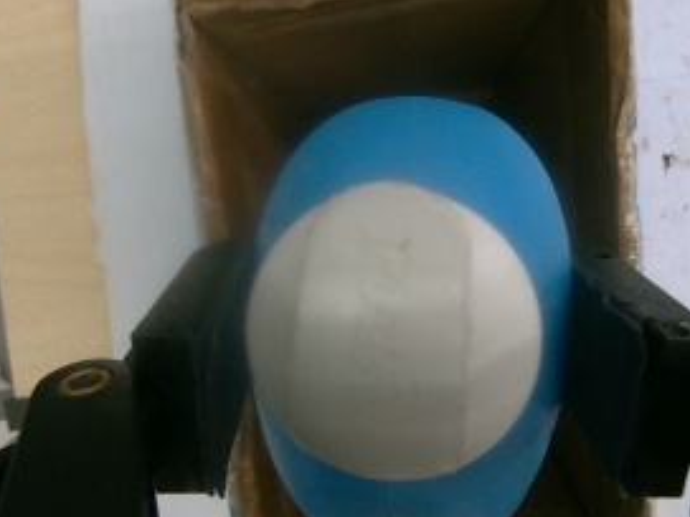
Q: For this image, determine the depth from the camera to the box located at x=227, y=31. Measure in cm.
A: ~13.7 cm
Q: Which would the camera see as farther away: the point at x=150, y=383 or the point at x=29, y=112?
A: The point at x=29, y=112
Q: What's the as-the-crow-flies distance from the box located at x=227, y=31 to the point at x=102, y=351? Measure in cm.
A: ~25.7 cm
